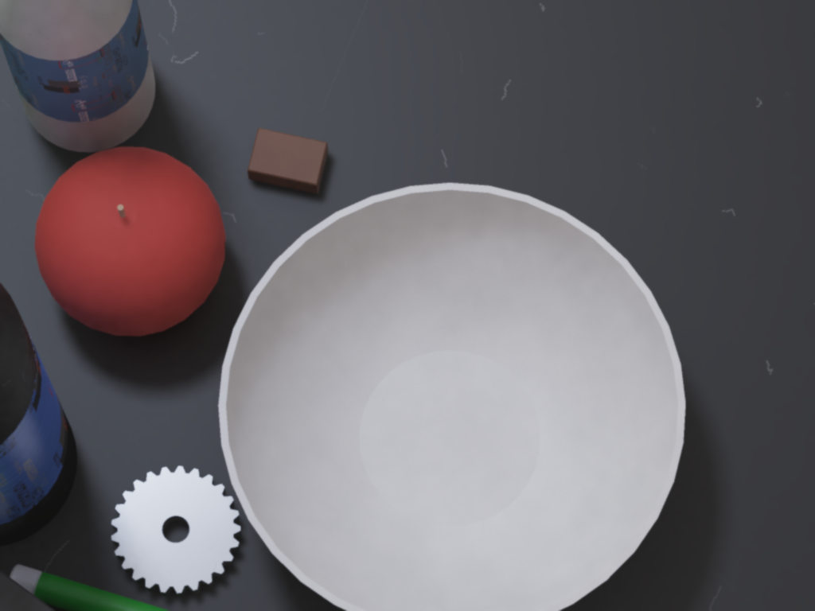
measured distance the surface at (132, 442) to the bowl at pixel (451, 404) (cm) = 14
measured distance the gear at pixel (185, 555) to the block at pixel (287, 161) (cm) = 18
measured distance the surface at (575, 53) to the surface at (534, 272) (cm) = 12
measured distance the surface at (618, 64) to the surface at (702, 159) (cm) = 6
measured distance the surface at (230, 313) to the surface at (551, 574) (cm) = 19
the block at pixel (287, 161) z distance from camera (cm) = 130
depth of the gear at pixel (185, 555) (cm) = 126
